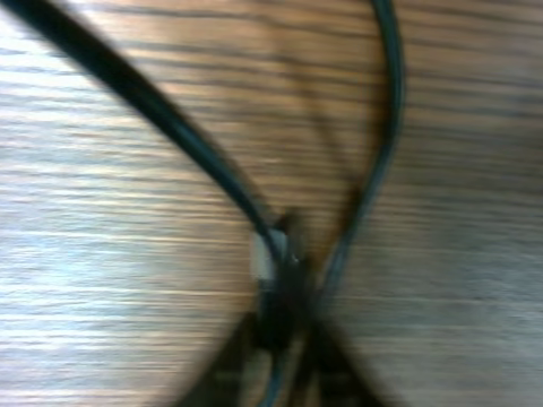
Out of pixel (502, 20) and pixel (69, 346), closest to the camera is pixel (502, 20).
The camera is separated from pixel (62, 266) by 8.9 centimeters.
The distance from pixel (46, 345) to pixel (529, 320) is 13.3 centimeters.
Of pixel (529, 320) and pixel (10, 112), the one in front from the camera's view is pixel (10, 112).
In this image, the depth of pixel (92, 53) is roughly 7.1 centimeters.
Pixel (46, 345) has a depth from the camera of 9.7 centimeters.
